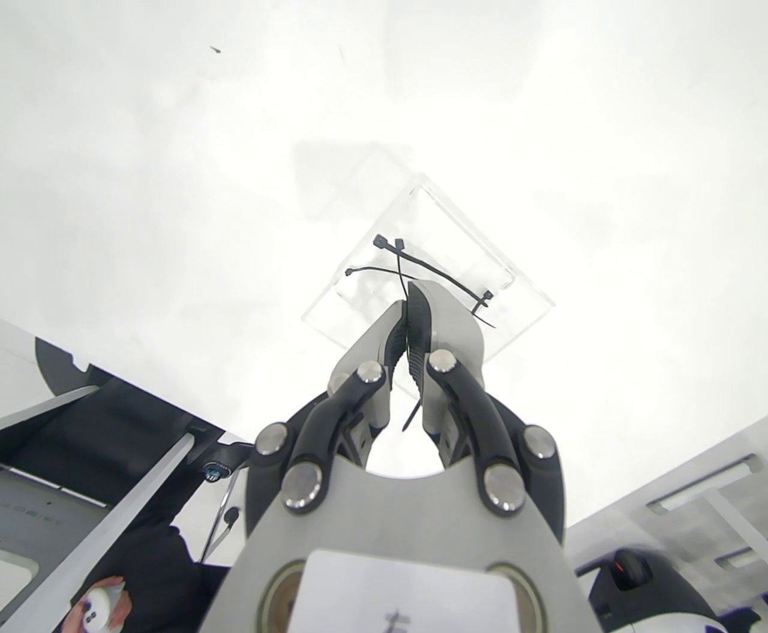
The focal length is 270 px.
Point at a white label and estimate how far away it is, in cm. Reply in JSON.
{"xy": [396, 590], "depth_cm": 4.3}
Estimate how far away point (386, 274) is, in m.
0.173
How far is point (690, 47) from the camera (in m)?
0.125
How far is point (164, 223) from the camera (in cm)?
16.2
